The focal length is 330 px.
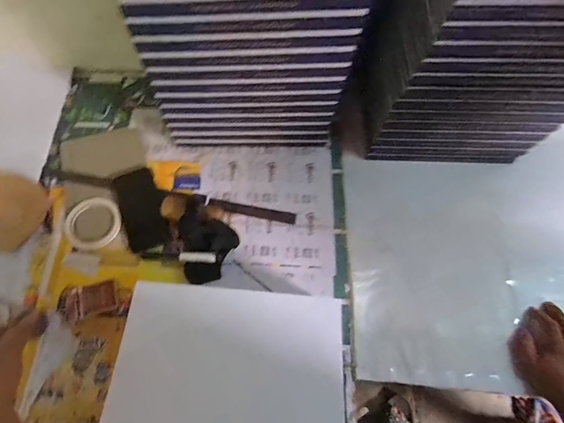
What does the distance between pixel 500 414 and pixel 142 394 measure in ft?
4.338

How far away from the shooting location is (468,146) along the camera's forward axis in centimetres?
65.3

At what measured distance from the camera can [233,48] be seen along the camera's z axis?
0.437 meters

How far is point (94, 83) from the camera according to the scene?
2.280 feet

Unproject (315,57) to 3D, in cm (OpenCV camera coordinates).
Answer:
(4.5, -21.5, 46.1)

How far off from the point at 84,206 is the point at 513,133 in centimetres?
78.9

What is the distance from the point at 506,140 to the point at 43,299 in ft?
2.828

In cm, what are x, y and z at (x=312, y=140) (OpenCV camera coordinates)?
(5.5, -13.7, 63.0)

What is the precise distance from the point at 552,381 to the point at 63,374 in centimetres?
77.3

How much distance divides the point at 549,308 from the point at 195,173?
65.3cm

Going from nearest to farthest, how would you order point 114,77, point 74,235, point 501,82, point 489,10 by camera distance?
point 489,10 → point 501,82 → point 74,235 → point 114,77

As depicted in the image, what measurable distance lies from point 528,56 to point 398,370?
49.9 centimetres

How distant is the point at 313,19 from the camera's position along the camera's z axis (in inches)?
16.11

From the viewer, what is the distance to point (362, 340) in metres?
0.572

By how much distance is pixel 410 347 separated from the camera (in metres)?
0.583

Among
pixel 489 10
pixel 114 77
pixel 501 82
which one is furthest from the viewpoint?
pixel 114 77

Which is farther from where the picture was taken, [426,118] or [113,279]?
[426,118]

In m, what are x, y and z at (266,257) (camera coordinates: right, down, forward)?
(-0.030, 0.081, 0.573)

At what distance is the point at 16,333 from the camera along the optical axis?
43.4 centimetres

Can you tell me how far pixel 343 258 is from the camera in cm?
58.0

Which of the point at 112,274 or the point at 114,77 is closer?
the point at 112,274

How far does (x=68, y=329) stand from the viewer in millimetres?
506
